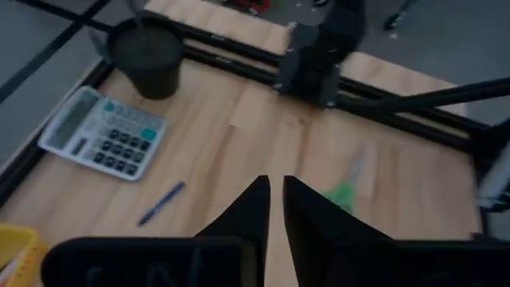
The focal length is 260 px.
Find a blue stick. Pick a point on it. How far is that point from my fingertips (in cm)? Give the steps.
Where the fingertips would meet: at (280, 191), depth: about 11.0 cm
Blue stick: at (162, 202), depth: about 38.9 cm
Forward = object depth - fingertip depth = 38.9 - 11.0 = 27.9 cm
Right of the fingertips: about -15.3 cm
Down from the fingertips: about 6.7 cm
Distance = sqrt(forward^2 + right^2 + down^2) = sqrt(27.9^2 + (-15.3)^2 + 6.7^2) = 32.5 cm
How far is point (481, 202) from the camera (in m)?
0.469
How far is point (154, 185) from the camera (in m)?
0.402
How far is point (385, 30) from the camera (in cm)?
204.9
